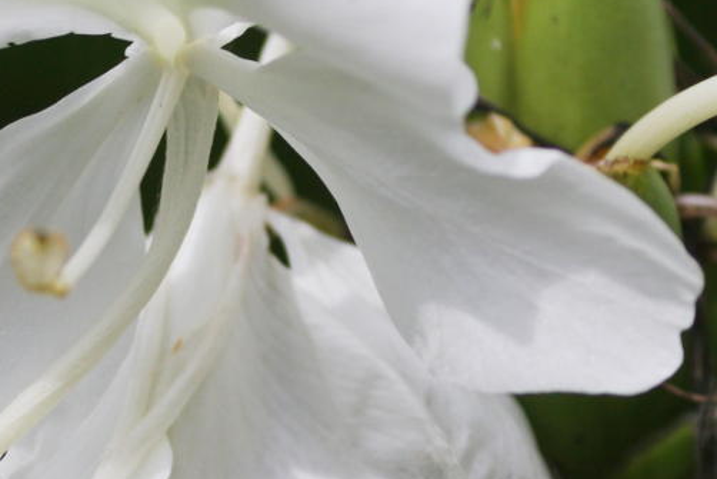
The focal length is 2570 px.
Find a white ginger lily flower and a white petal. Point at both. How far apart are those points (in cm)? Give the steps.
White ginger lily flower: at (363, 89), depth: about 24.5 cm
White petal: at (484, 239), depth: about 25.0 cm
Offset in the image plane: about 1.9 cm
Depth offset = 25.0 - 24.5 = 0.5 cm
Distance = sqrt(offset in the image plane^2 + depth offset^2) = sqrt(1.9^2 + 0.5^2) = 2.0 cm
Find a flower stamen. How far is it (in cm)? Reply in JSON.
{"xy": [127, 305], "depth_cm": 26.7}
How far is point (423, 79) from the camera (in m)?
0.23
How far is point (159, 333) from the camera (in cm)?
28.2
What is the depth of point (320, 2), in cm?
23.4
